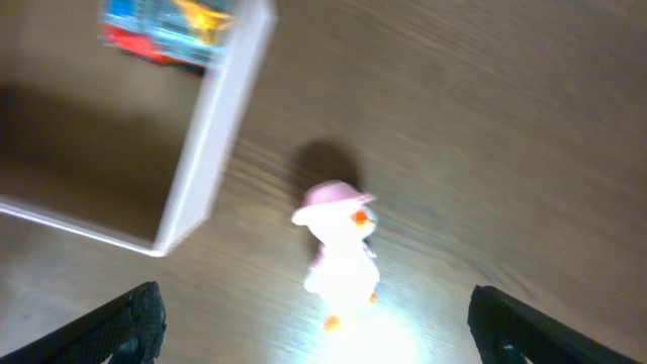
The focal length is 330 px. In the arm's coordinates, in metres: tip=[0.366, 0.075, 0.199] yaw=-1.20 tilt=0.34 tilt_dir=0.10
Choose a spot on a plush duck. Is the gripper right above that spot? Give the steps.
Plush duck: pixel (338, 217)
Spot straight below the gripper: (300, 195)
Gap right in the image: about 0.028 m
Gap up in the image: about -0.011 m
Image right, in the arm's axes = (cos(yaw), sin(yaw)) = (cos(-1.20), sin(-1.20)) = (0.362, -0.932)
Image up, in the arm's axes = (-sin(yaw), cos(yaw)) = (0.932, 0.362)
Move = gap right * image right + gap up * image up = 0.028 * (0.362, -0.932) + (-0.011) * (0.932, 0.362) = (0.000, -0.030) m
Goal = tip + move = (0.366, 0.075) + (0.000, -0.030) = (0.366, 0.045) m
Length of the move = sqrt(0.000^2 + (-0.030)^2) = 0.030 m
Lined up (within 0.02 m)? 0.030 >= 0.02, so no
